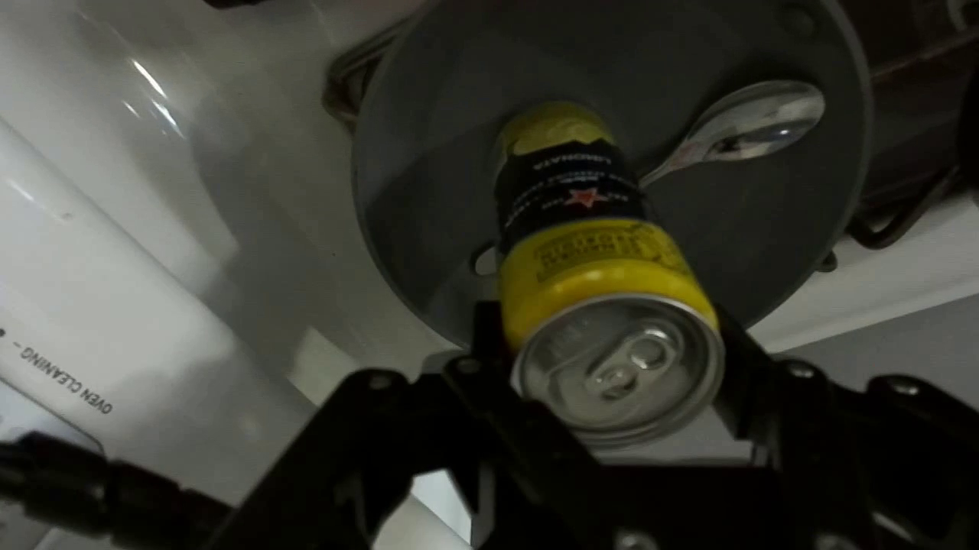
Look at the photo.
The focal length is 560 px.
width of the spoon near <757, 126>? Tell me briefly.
Maybe 2.9 centimetres.
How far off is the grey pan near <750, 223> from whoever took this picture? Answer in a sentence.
I'd estimate 26.7 centimetres.
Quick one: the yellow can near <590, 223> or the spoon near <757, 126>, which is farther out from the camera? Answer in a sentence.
The spoon is further away.
